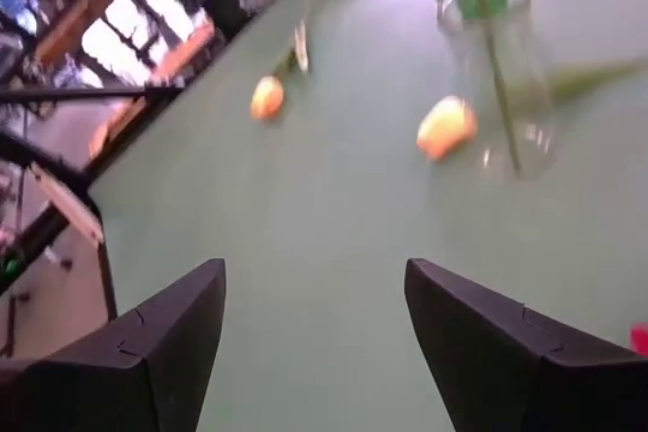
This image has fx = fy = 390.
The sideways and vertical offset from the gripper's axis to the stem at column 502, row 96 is 12.3 centimetres to the right and 3.9 centimetres up.
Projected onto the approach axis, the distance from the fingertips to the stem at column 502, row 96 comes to 15.8 centimetres.
